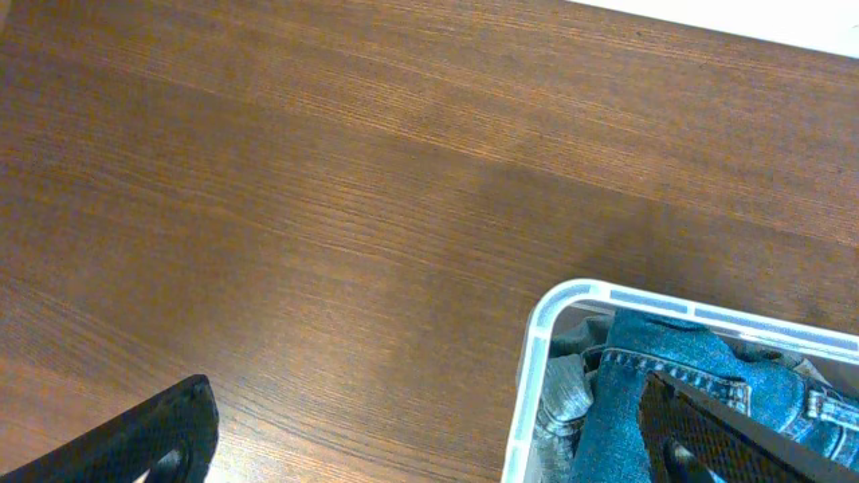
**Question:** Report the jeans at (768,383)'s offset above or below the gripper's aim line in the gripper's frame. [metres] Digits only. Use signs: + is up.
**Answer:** -0.093

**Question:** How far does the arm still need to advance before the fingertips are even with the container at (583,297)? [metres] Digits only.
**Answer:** 0.116

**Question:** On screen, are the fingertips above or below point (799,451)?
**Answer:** above

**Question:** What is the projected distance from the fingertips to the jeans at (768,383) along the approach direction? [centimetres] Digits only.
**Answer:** 10.0

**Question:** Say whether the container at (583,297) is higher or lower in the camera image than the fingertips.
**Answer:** higher

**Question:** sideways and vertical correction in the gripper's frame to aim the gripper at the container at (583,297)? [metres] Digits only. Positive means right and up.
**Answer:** [0.078, -0.050]

